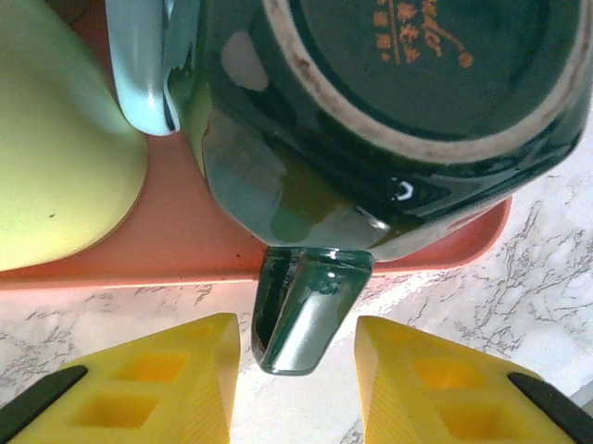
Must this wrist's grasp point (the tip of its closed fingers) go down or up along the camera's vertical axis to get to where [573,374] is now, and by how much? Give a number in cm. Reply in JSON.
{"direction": "down", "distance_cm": 5.0}

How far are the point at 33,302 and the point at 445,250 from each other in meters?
0.17

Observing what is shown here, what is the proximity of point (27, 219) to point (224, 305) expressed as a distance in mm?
83

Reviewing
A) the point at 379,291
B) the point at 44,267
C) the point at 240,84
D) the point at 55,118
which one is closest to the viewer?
the point at 240,84

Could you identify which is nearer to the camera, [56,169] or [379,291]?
[56,169]

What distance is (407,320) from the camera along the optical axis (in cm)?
16.8

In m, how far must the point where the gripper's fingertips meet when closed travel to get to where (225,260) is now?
0.06

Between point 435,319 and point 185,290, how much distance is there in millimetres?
114

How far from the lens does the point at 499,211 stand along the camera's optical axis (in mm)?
164

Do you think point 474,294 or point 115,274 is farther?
point 474,294

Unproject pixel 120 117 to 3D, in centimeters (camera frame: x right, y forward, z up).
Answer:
(-5.7, 11.7, 3.3)

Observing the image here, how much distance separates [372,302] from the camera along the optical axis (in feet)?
0.54

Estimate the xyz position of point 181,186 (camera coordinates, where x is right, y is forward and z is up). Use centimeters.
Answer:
(-4.6, 14.7, 1.4)

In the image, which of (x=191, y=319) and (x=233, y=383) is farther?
(x=191, y=319)

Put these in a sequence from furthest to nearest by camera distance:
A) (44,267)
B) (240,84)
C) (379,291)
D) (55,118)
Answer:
(379,291)
(44,267)
(55,118)
(240,84)

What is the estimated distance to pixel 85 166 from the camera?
98 millimetres

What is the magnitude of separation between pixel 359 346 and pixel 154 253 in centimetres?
9.0

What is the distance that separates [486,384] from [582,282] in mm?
172

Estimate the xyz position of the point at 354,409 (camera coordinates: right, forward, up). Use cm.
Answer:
(2.7, 16.2, -8.5)

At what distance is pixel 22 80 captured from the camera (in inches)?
2.76

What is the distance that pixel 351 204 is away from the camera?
0.162 feet

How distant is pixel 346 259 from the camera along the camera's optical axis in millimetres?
72

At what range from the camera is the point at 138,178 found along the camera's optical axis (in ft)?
0.45

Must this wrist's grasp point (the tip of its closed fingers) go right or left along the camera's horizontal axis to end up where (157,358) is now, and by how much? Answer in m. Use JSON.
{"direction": "left", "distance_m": 0.028}

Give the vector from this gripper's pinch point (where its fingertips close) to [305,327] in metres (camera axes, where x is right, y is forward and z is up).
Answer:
(0.001, -0.010, 0.004)

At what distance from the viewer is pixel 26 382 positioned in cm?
13.7

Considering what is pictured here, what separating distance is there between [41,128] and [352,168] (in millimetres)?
71
